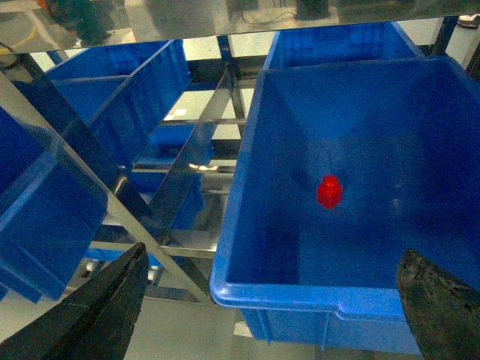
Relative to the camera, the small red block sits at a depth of 51.4 centimetres.
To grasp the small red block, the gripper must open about 5.1 centimetres.
